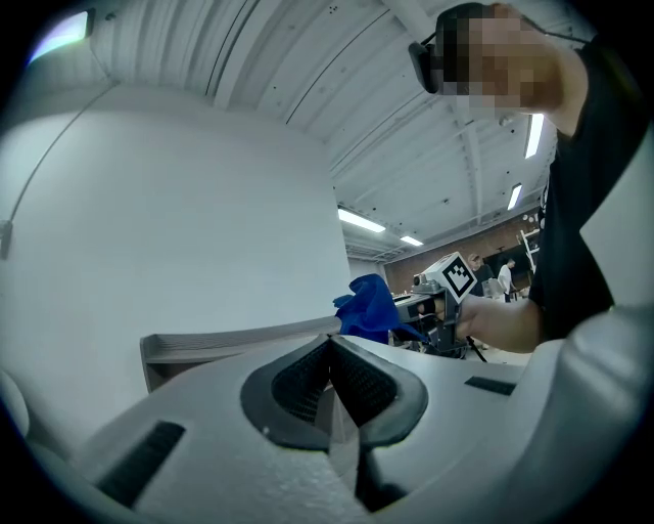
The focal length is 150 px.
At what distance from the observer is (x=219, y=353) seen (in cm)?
36.3

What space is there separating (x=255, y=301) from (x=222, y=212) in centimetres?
41.2

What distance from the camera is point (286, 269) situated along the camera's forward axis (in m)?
0.711

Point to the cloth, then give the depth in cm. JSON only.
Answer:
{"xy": [364, 308], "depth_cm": 22.2}

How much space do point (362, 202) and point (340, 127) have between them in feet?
4.342

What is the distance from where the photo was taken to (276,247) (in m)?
0.713

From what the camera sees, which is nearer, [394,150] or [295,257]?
[295,257]

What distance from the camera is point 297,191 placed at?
3.010 ft

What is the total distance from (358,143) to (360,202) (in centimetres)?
107.0

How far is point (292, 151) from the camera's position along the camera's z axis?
40.01 inches

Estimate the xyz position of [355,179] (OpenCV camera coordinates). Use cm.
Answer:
(37.2, -105.5, 192.3)

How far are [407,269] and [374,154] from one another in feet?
13.291

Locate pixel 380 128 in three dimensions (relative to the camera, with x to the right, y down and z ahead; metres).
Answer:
(0.533, -1.300, 1.232)

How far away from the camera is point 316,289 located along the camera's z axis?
0.785 metres

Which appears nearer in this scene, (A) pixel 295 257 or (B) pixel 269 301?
(B) pixel 269 301

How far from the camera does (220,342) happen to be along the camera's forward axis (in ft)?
1.412

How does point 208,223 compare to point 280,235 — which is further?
point 280,235

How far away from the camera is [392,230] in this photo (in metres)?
3.386
